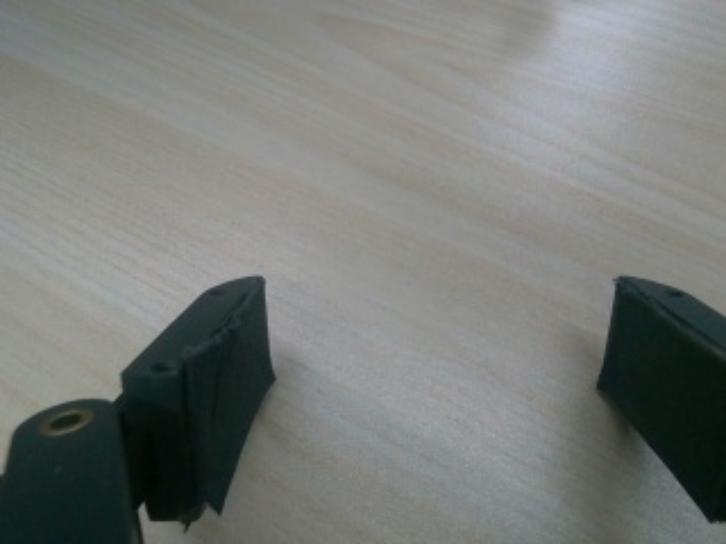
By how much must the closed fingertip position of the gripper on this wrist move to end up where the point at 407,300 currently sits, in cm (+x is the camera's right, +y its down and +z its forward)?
(-0.5, -0.2, 0.6)

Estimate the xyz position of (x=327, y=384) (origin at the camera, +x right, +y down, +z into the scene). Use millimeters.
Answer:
(-8, 25, 109)

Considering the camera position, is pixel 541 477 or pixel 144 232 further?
pixel 144 232

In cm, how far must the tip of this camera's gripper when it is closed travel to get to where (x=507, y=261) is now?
2.6

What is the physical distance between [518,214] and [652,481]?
0.069 metres

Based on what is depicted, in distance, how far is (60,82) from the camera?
0.523ft

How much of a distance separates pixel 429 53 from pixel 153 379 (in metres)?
0.138

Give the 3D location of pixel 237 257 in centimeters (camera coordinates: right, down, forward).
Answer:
(-3.1, -0.4, 12.6)

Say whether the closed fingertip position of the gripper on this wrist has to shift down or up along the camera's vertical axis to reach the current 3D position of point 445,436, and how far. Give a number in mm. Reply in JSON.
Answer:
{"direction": "down", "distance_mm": 26}

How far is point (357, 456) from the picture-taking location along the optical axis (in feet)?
0.334

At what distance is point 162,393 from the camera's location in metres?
0.063

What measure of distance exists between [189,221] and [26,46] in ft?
0.319

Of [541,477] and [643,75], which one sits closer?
[541,477]

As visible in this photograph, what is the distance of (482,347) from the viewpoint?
4.38 inches

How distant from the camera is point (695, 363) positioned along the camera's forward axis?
68 mm

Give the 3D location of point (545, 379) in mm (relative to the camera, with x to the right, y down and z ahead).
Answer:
(41, 24, 107)

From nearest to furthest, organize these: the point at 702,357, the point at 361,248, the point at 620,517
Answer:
the point at 702,357, the point at 620,517, the point at 361,248

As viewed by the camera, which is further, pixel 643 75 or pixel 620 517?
pixel 643 75

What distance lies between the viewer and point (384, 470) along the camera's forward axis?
100mm

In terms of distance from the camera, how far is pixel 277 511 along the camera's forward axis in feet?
0.320

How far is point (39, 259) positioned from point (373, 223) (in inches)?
3.34

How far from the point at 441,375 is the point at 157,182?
9.3cm

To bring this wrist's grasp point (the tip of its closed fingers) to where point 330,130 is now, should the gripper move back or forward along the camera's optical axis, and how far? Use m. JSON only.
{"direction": "forward", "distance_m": 0.034}

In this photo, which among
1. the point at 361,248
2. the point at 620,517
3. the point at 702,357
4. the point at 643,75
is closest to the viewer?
the point at 702,357

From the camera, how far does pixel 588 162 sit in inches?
5.35

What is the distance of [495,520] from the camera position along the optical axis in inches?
3.73

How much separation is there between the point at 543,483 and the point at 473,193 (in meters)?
0.073
